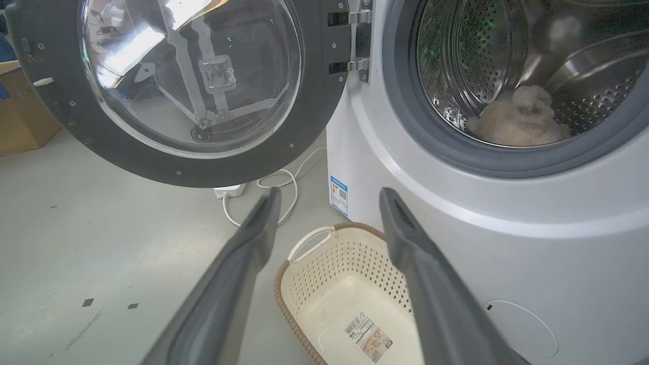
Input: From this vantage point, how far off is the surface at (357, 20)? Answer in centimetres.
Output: 40.8
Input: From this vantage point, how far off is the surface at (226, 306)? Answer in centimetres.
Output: 6.3
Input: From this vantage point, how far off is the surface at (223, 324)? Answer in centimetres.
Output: 6.0
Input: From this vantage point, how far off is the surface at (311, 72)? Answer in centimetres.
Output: 41.9
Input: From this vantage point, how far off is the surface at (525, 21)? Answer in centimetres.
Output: 52.7
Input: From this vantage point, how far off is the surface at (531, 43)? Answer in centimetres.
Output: 53.5
